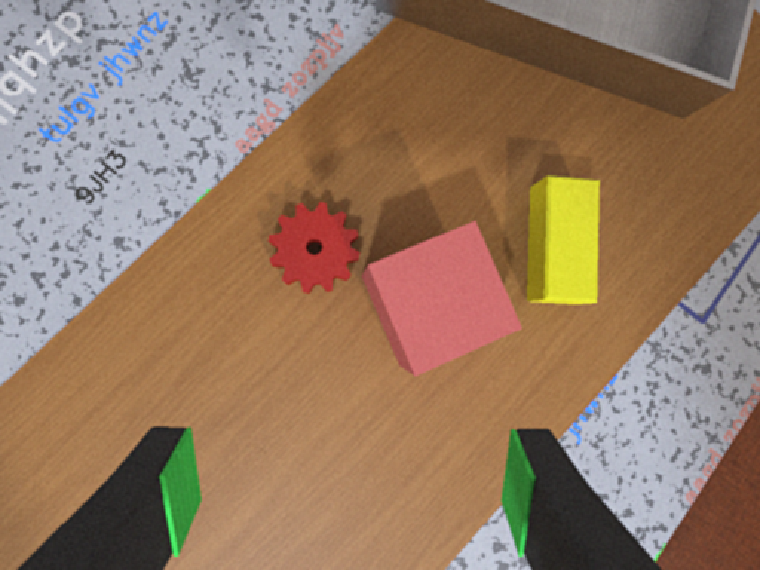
For the fingertips to be even with the block at (563, 241), the arm must advance 6.1 inches.
The gripper-frame vertical offset from the gripper line to the block at (563, 241) comes out to 0.3 inches up.
The arm's lateral step to align the jaws with the block at (563, 241) is 4.0 inches right.
In the plane perpendicular to the gripper's axis, the tool must move to align with the gear by 1.1 inches left and 0.4 inches up.
The sideways and vertical offset from the gripper's axis to the spot at (499, 74) is 3.0 inches right and 3.4 inches up.
To bring the fingertips to the spot at (388, 563), the gripper must move 0.5 inches right, 5.9 inches down and 4.0 inches forward.
The block at (440, 299) is located 4.6 inches from the end effector's fingertips.
The distance from the fingertips to the spot at (66, 361) is 8.2 inches.
